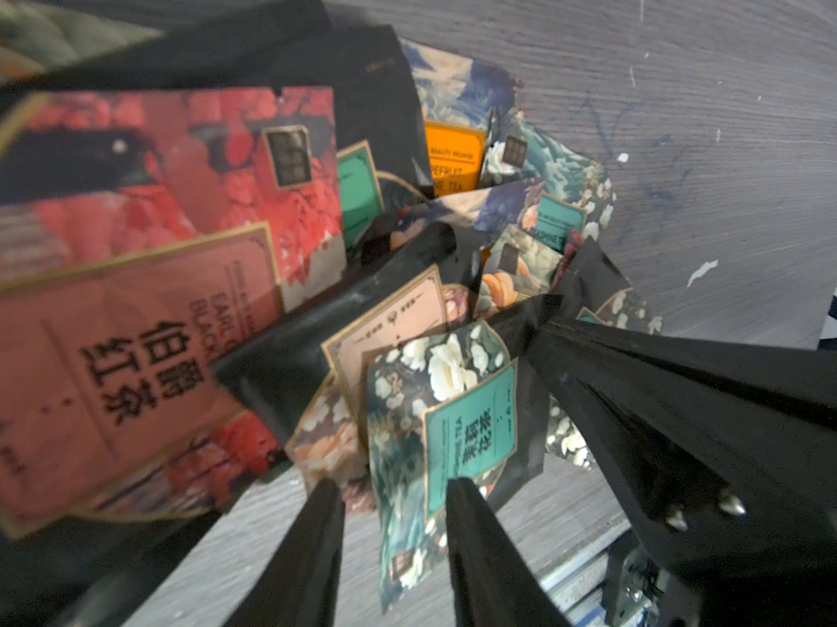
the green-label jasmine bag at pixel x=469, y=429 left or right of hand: right
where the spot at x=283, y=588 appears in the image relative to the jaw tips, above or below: below
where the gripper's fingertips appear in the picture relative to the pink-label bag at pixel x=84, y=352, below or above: below
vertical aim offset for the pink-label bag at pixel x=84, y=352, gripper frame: 5.7 centimeters up
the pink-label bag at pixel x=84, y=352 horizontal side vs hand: left
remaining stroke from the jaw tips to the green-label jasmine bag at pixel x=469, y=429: 1.4 centimeters
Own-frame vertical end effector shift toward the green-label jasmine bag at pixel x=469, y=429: up
